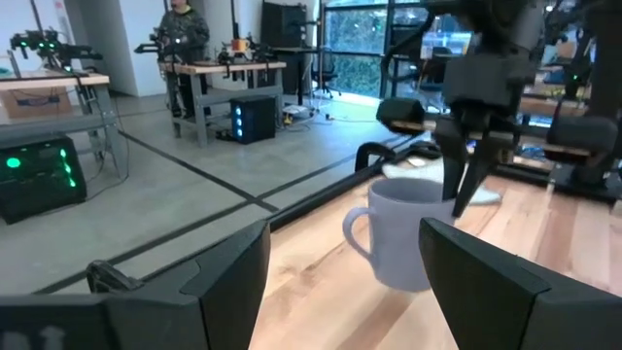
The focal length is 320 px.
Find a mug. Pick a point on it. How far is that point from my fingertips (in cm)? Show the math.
Where the fingertips would meet: pixel (343, 233), depth ≈ 11.0 cm
Mug: pixel (398, 273), depth ≈ 30.9 cm
Ahead = object depth - fingertip depth = 30.9 - 11.0 = 19.9 cm
Right of the fingertips ≈ 7.3 cm
Down from the fingertips ≈ 7.5 cm
Straight-line distance = sqrt(ahead^2 + right^2 + down^2) = sqrt(19.9^2 + 7.3^2 + 7.5^2) = 22.5 cm
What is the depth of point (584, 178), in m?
0.626
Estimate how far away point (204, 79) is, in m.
3.254
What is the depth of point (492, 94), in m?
0.233
